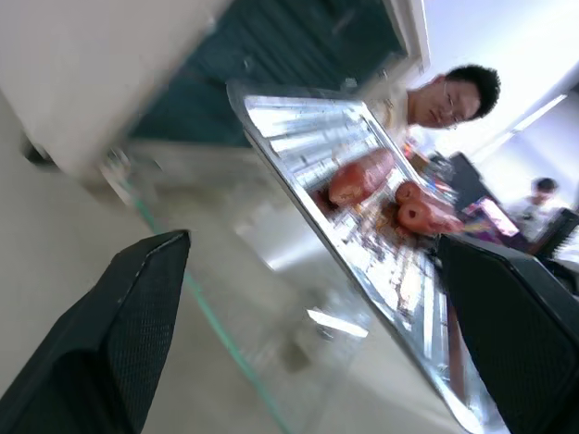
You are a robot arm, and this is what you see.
Input: Does the point at (127, 324) appear deeper in the image than the point at (337, 390)? True or false?
Output: false
Input: Does the point at (399, 217) appear deeper in the image than the point at (145, 69)? True or false?
Output: true
Input: Does the point at (283, 292) appear deeper in the image than the point at (168, 10)? True or false?
Output: true
Input: Tell me the distance between the point at (127, 324) and the point at (399, 217). (Unit: inches) Leave out the unit.
Output: 8.6
Input: Determine whether the point at (411, 253) is positioned at a distance of less than 6 in from the camera. True or false?
Output: false
Input: How far do you reckon the point at (411, 253) is from the point at (283, 292), in inches? Leave out the unit.
Output: 3.6
